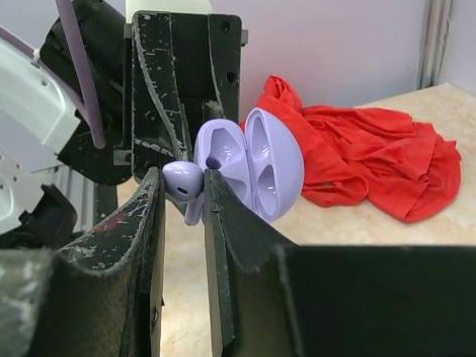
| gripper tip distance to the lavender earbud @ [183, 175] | 1.0 centimeters |
